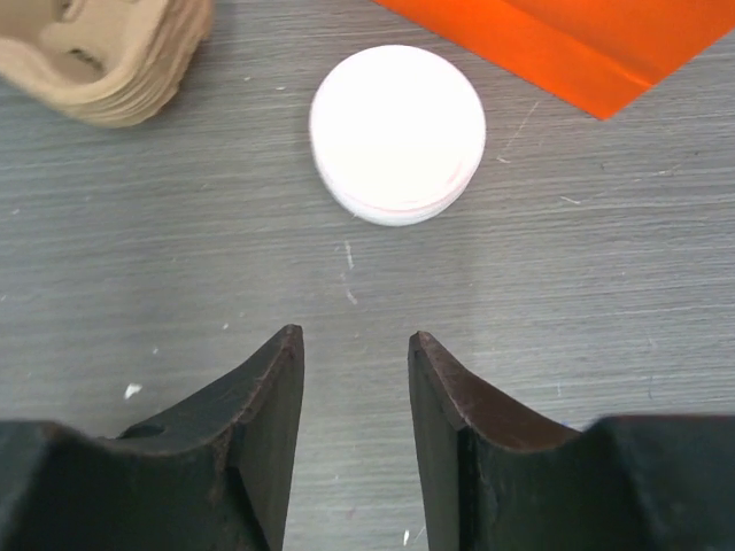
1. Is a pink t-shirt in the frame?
No.
2. How far back from the lens is pixel (286, 239), in inches? Round it.
Depth: 12 in.
3. Q: distance between pixel (366, 165) and the round white lid at (397, 132), in inches? Round it.
1 in
4. i need the depth for pixel (420, 284)
(in inches) Round it.
It's 12 in away.
